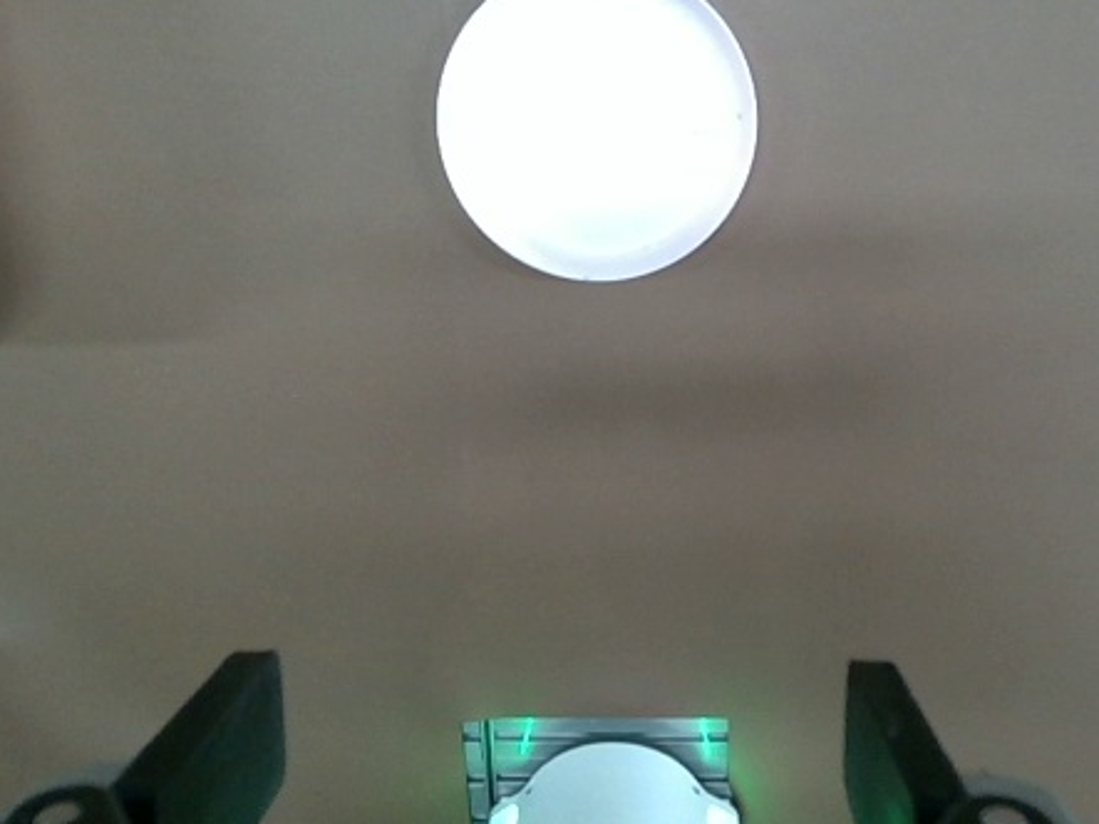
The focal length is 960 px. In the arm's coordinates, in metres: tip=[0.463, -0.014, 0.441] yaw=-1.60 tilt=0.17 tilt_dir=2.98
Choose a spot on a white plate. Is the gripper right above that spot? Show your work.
White plate: pixel (594, 98)
Going straight down, the gripper lands at: (627, 224)
Error right in the image ~ -0.018 m
Error up in the image ~ 0.076 m
Image right, in the arm's axes = (cos(yaw), sin(yaw)) = (cos(-1.60), sin(-1.60)) = (-0.029, -1.000)
Image up, in the arm's axes = (-sin(yaw), cos(yaw)) = (1.000, -0.029)
Move = error right * image right + error up * image up = -0.018 * (-0.029, -1.000) + 0.076 * (1.000, -0.029) = (0.077, 0.016) m
Goal = tip + move = (0.463, -0.014) + (0.077, 0.016) = (0.540, 0.002) m
Length of the move = sqrt(0.077**2 + 0.016**2) = 0.079 m
Lined up (within 0.02 m)? 0.079 >= 0.02, so no
